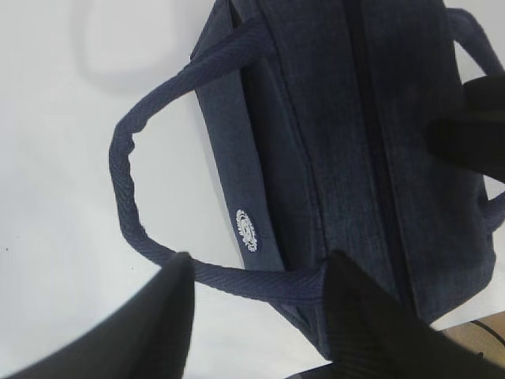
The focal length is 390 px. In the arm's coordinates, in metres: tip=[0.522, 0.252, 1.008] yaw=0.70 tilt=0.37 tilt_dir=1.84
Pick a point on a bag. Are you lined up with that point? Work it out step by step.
Bag: pixel (321, 94)
Going straight down, the gripper lands at: (215, 205)
Error right in the picture ≈ 0.034 m
Error up in the picture ≈ 0.070 m
Picture right, in the arm's axes = (cos(yaw), sin(yaw)) = (cos(0.70), sin(0.70)) = (0.765, 0.644)
Picture up, in the arm's axes = (-sin(yaw), cos(yaw)) = (-0.644, 0.765)
Move = error right × picture right + error up × picture up = 0.034 × (0.765, 0.644) + 0.070 × (-0.644, 0.765) = (-0.019, 0.075) m
New position = tip + move = (0.522, 0.252) + (-0.019, 0.075) = (0.503, 0.327) m
Distance to move = √((-0.019)² + 0.075²) = 0.077 m
Lined up (within 0.02 m)? 0.077 ≥ 0.02, so no
